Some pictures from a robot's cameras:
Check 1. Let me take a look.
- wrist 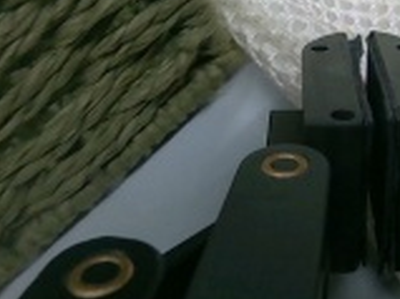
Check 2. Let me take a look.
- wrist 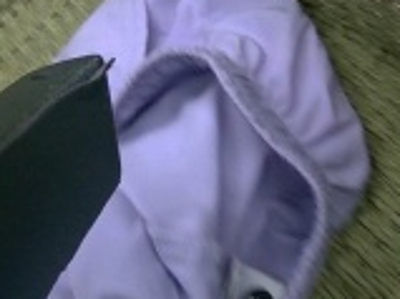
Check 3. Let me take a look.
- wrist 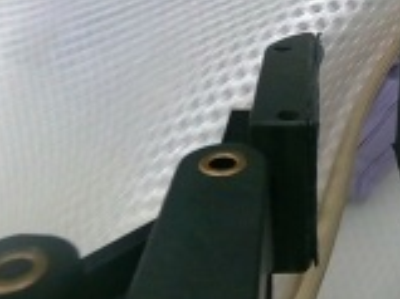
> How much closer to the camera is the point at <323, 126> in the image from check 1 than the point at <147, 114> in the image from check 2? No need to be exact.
16 cm
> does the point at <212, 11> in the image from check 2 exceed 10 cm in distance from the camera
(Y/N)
Y
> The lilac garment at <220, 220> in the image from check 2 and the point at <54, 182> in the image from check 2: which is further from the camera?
the lilac garment at <220, 220> in the image from check 2
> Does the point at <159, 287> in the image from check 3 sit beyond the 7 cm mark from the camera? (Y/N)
N
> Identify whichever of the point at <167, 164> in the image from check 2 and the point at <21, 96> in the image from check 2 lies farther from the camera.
the point at <167, 164> in the image from check 2
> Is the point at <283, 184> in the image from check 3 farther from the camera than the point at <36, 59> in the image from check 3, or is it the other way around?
the point at <36, 59> in the image from check 3
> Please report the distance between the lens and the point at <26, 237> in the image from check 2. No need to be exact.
8 cm
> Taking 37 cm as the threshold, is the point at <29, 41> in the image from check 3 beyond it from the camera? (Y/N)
N
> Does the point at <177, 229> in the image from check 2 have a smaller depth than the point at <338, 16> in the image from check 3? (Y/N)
N
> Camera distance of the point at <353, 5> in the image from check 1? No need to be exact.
12 cm
